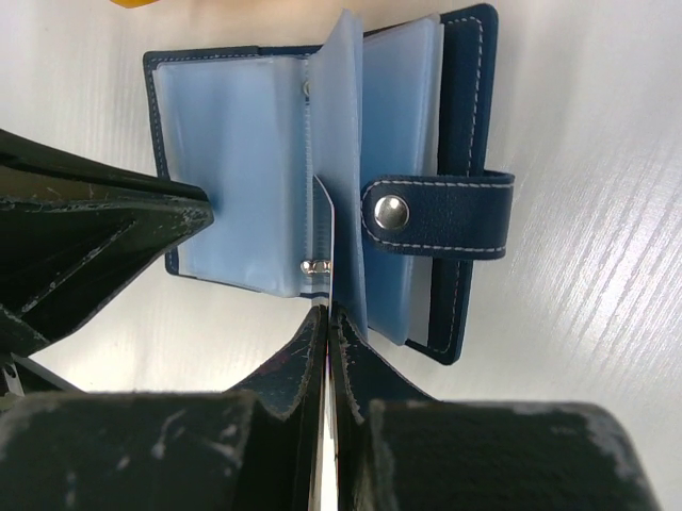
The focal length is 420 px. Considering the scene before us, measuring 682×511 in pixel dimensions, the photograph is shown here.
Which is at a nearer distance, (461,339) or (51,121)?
(461,339)

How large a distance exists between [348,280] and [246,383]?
7.2cm

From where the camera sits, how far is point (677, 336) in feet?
0.46

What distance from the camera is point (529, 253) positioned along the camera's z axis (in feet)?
0.49

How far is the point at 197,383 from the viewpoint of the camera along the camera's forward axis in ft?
0.74

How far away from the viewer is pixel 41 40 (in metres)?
0.21

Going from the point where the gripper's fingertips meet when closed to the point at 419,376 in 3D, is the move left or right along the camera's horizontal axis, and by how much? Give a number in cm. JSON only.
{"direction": "right", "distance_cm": 3.7}

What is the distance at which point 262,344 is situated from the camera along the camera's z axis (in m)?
0.20

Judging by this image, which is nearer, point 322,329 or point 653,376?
point 322,329

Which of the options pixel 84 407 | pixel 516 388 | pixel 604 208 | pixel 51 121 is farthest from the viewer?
pixel 51 121

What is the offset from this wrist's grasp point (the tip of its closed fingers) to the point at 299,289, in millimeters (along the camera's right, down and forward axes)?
(-14, -7, 32)

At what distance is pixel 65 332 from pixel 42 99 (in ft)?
0.48

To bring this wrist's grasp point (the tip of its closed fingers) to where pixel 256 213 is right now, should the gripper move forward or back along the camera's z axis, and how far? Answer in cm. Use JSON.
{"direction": "forward", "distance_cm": 2.9}

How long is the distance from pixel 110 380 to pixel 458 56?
25.7 centimetres

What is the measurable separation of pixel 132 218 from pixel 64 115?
113 mm

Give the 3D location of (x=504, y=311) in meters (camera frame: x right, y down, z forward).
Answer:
(0.062, 0.020, 0.158)

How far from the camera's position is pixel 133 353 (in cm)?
24.0

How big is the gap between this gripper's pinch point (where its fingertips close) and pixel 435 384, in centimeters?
6.0

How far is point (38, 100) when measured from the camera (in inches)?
8.79

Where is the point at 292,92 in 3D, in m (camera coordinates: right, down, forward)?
(-0.019, -0.064, 0.160)

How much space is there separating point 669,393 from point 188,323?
0.21m

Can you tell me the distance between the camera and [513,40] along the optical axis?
138 mm

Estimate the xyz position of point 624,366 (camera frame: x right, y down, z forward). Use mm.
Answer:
(101, 38, 146)

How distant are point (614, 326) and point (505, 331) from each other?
0.04 m

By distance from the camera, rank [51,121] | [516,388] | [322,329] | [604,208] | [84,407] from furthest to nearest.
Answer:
[51,121]
[516,388]
[604,208]
[322,329]
[84,407]

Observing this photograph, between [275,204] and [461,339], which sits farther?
[275,204]

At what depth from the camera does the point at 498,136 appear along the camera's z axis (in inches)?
5.74
